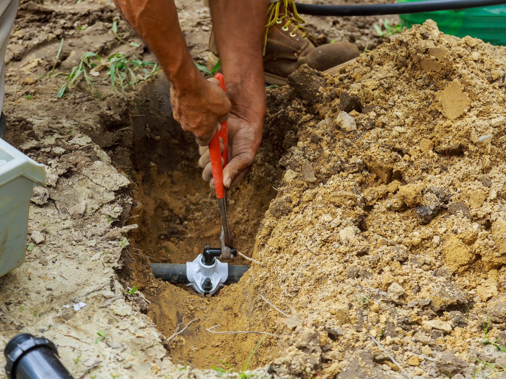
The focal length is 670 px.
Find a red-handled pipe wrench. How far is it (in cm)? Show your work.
Position in the image: (219, 179)
Endpoints: (217, 75), (226, 258)
Span in pixels = √((226 - 217)² + (258 - 75)²) = 183 px
True span ≈ 25.2 cm
Distance from the camera = focal length · true span / span in pixels = 670 · 25.2 / 183 = 92.3 cm
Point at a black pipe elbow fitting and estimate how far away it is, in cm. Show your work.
Position in the image: (213, 254)
Endpoints: (202, 257), (236, 250)
Span in pixels = √((236 - 202)² + (257 - 250)²) = 35 px
True span ≈ 4.9 cm
Distance from the camera = focal length · true span / span in pixels = 670 · 4.9 / 35 = 93.8 cm
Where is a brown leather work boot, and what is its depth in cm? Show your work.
Position in the image: (292, 45)
Endpoints: (210, 39), (359, 51)
Span in pixels = √((359 - 210)² + (51 - 39)²) = 149 px
True span ≈ 25.9 cm
Distance from the camera = focal length · true span / span in pixels = 670 · 25.9 / 149 = 116.5 cm
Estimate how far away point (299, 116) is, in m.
1.033
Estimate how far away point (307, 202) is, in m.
0.902
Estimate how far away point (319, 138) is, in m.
0.958
